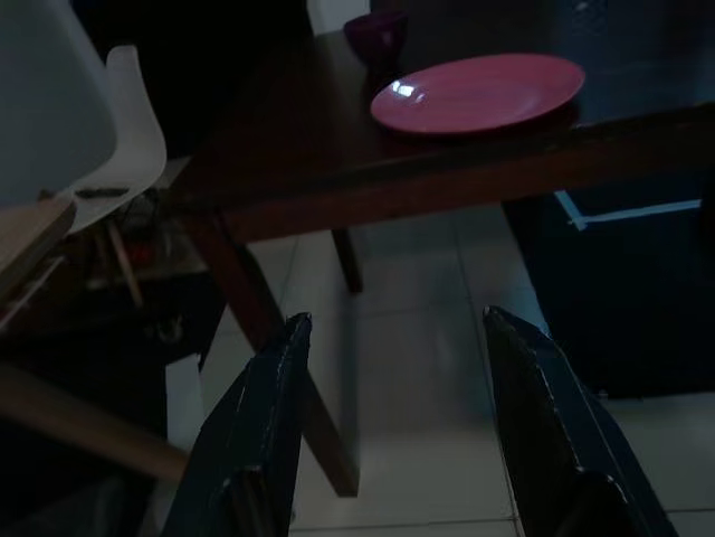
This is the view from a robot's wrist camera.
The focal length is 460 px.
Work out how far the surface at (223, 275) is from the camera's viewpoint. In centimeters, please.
Close to 49.7 centimeters.
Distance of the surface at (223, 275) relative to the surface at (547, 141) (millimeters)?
Roughly 348 millimeters in a straight line.
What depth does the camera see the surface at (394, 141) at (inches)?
Around 16.9 inches.
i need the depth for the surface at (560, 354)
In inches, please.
3.3 inches.
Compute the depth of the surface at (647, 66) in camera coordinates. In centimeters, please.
Roughly 42.9 centimeters.
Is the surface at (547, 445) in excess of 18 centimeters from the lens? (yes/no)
No.
